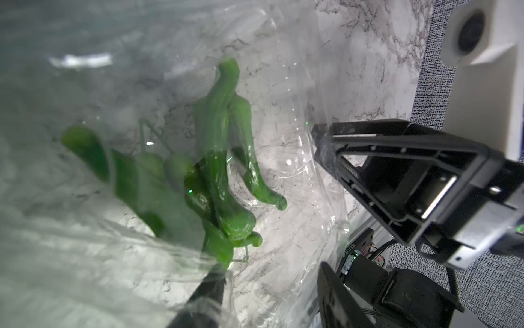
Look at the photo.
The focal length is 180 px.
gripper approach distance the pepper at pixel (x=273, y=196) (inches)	3
